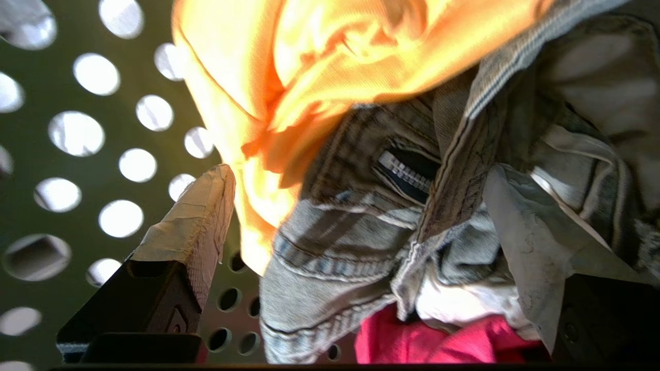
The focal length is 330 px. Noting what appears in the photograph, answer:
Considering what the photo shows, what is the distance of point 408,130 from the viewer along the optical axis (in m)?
0.123

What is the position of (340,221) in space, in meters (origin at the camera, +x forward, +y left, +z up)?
(0.131, -0.004, -0.014)

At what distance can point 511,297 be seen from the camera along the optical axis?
143mm

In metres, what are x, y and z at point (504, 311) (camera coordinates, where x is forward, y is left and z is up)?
(0.147, -0.078, -0.057)

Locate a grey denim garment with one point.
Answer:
(330, 242)

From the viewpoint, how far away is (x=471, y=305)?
0.150m

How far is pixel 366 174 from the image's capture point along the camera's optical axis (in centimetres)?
12.8

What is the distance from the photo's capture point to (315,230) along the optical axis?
129 mm

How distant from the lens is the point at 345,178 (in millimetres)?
126

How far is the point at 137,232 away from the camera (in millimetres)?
159

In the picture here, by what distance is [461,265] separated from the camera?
5.75 inches
